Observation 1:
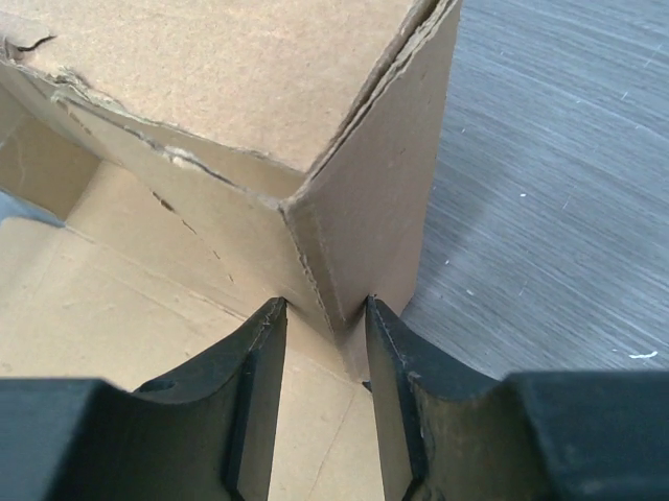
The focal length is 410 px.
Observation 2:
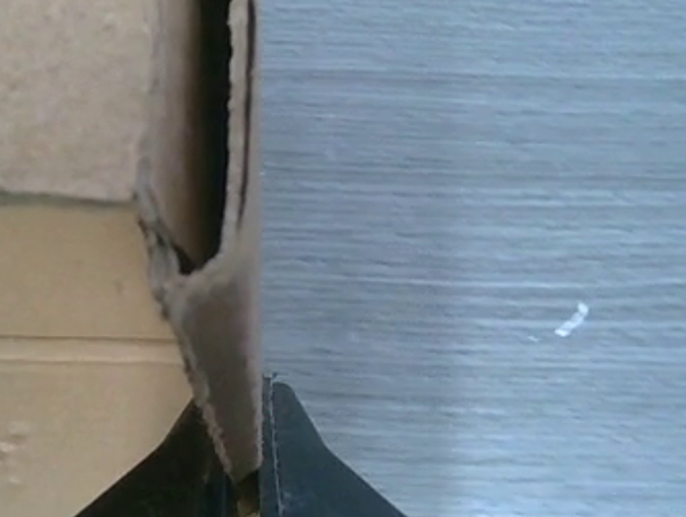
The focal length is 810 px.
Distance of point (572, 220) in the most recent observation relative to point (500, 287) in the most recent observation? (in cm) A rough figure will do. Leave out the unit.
3
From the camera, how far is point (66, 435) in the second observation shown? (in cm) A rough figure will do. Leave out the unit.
22
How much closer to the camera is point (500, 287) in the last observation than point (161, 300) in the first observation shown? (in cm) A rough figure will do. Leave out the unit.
4
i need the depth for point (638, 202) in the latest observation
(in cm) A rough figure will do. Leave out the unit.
25
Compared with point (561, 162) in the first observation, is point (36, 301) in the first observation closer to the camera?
No.
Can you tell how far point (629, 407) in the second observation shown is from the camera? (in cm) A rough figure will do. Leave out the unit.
24
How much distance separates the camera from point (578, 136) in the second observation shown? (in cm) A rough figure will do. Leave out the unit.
25
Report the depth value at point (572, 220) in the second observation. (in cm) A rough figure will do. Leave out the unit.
25
